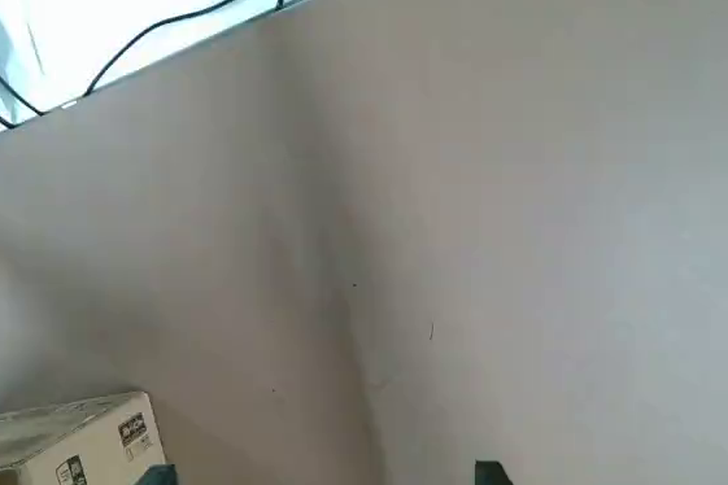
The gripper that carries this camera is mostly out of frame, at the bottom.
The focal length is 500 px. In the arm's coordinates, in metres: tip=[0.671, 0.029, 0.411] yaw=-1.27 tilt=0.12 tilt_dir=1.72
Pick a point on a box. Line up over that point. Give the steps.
Box: pixel (65, 464)
Spot straight below the gripper: (393, 304)
Gap right in the image ≈ -0.285 m
Gap up in the image ≈ -0.127 m
Image right, in the arm's axes = (cos(yaw), sin(yaw)) = (cos(-1.27), sin(-1.27)) = (0.296, -0.955)
Image up, in the arm's axes = (-sin(yaw), cos(yaw)) = (0.955, 0.296)
Move = gap right × image right + gap up × image up = -0.285 × (0.296, -0.955) + (-0.127) × (0.955, 0.296) = (-0.206, 0.235) m
New position = tip + move = (0.671, 0.029) + (-0.206, 0.235) = (0.465, 0.264) m
Length of the move = √((-0.206)² + 0.235²) = 0.313 m
Lined up before moving (within 0.02 m)? 0.313 ≥ 0.02, so no
